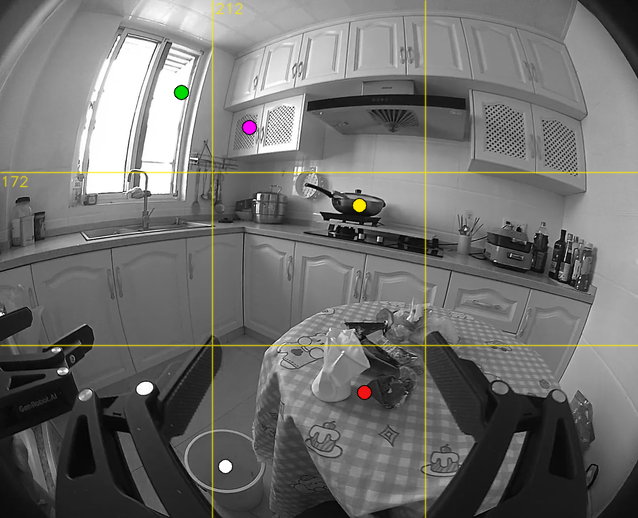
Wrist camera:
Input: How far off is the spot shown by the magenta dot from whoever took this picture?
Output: 5.5 feet
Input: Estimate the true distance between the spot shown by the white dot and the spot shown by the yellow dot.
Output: 4.7 feet
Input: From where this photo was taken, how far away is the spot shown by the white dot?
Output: 2.0 feet
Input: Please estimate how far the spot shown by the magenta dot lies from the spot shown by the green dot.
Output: 2.3 feet
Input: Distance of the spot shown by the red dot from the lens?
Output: 1.0 feet
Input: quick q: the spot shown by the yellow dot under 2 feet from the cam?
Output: no
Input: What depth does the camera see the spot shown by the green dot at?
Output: 4.5 feet
